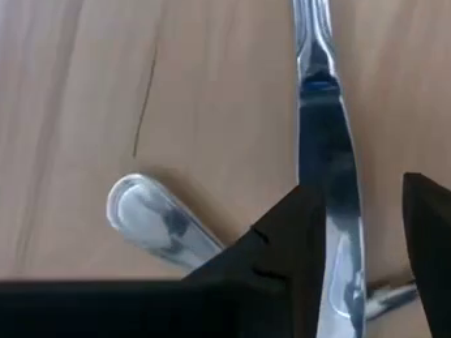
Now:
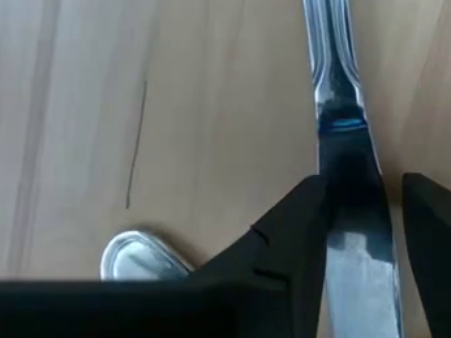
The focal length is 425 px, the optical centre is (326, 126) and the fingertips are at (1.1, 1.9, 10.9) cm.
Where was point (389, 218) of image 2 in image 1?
[354, 170]
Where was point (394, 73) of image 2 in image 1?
[363, 48]
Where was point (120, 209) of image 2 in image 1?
[128, 157]
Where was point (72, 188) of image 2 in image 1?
[85, 145]
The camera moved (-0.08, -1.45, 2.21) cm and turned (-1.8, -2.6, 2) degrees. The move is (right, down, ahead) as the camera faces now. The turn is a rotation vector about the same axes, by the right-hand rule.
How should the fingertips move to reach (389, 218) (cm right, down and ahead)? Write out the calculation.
Same point in image 1: (354, 170)
Lens distortion: small
With the camera's turn undone = (354, 170) rotated by (1.8, 2.6, -2) degrees = (375, 155)
Parallax in y = 155 - 218 = -63 px
Pixels from centre = 155 - 126 = 29 px
Depth = (focal length × move down - pixels from centre × move ahead) / parallax = (425 × (-1.45) - 29 × 2.21) / (-63) = (-616.25 - 64.09) / (-63) = -680.34 / (-63) = 10.8 cm
Right of the camera = (x - centre x) × depth / focal length = (389 - 326) × 10.8 / 425 = 1.6 cm
Down from the camera = (y - centre y) × depth / focal length = (218 - 126) × 10.8 / 425 = 2.3 cm
From the fingertips = (right, down, depth) - fingertips = (1.6, 2.3, 10.8) - (1.1, 1.9, 10.9) = (0.5, 0.4, -0.1) cm
Between the fingers? yes
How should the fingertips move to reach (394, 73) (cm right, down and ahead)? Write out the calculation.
Same point in image 1: (363, 48)
Lens distortion: small
With the camera's turn undone = (363, 48) rotated by (1.8, 2.6, -2) degrees = (380, 32)
Parallax in y = 32 - 73 = -41 px
Pixels from centre = 32 - 126 = -94 px
Depth = (focal length × move down - pixels from centre × move ahead) / parallax = (425 × (-1.45) - (-94) × 2.21) / (-41) = (-616.25 - (-207.74)) / (-41) = -408.51 / (-41) = 10.0 cm
Right of the camera = (x - centre x) × depth / focal length = (394 - 326) × 10.0 / 425 = 1.6 cm
Down from the camera = (y - centre y) × depth / focal length = (73 - 126) × 10.0 / 425 = -1.2 cm
From the fingertips = (right, down, depth) - fingertips = (1.6, -1.2, 10.0) - (1.1, 1.9, 10.9) = (0.5, -3.1, -0.9) cm
Between the fingers? no
